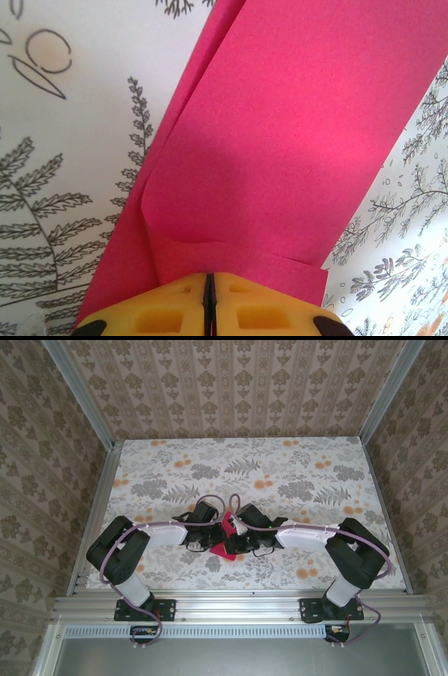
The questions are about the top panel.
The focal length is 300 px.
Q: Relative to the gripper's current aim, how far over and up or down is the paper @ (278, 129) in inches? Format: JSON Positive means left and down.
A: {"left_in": -0.8, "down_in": -1.8}
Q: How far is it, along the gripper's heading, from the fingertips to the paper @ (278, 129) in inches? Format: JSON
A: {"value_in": 0.7}
